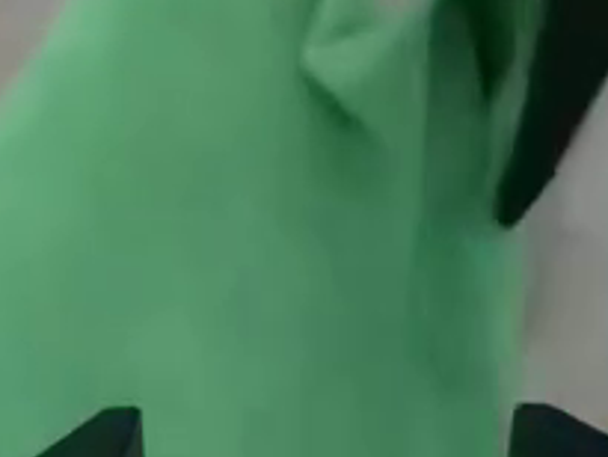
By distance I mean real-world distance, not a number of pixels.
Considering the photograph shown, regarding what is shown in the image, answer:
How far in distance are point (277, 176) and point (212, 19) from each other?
44mm

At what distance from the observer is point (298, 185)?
9.60 inches

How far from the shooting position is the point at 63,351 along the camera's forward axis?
21.0cm

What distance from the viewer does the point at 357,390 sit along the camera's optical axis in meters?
0.233

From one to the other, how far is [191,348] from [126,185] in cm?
4.2

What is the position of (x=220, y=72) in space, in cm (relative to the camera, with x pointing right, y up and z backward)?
(-2.2, 3.9, -24.5)

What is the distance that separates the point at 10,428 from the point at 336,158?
0.106 meters

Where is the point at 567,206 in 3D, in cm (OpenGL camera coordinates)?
(7.6, 0.6, -28.7)

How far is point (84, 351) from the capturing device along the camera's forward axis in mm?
212

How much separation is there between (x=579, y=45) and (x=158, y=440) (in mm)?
119

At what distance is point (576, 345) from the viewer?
270mm

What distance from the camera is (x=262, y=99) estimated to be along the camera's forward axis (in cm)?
24.7

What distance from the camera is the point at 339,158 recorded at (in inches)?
9.86

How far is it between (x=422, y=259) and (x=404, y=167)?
0.025 meters

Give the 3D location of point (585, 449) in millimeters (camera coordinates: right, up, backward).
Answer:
(27, -21, -92)

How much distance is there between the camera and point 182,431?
21.3cm

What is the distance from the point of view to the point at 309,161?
24.7 cm
